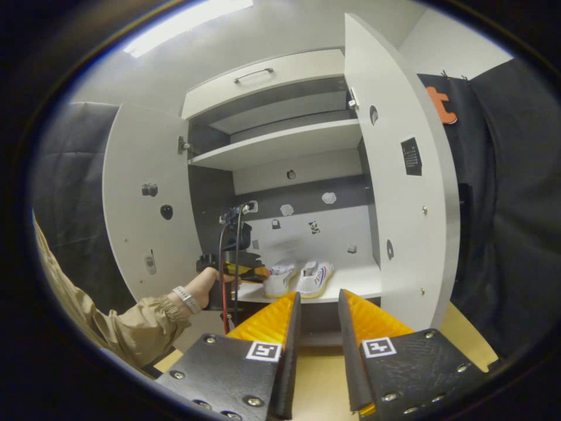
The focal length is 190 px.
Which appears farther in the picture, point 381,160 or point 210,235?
point 210,235

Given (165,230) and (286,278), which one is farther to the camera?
(286,278)

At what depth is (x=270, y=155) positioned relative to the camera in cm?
61.0

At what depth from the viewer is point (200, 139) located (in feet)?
1.871

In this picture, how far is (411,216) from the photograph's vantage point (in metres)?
0.179

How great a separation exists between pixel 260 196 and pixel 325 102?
1.574ft

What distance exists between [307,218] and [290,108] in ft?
1.522

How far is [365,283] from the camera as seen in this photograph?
1.422ft

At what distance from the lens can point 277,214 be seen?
0.754 meters

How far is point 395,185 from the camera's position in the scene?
21.7 centimetres

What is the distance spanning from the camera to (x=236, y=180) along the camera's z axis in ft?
2.613

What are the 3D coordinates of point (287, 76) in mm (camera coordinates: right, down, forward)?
(-5, -407, 388)

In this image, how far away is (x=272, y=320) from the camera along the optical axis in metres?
0.096

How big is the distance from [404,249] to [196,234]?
51.6cm

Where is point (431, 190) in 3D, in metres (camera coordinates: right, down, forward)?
(0.128, -0.021, 0.124)

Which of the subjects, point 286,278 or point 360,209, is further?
point 360,209

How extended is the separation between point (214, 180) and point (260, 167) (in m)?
0.208

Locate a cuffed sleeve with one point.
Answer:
[141, 327]
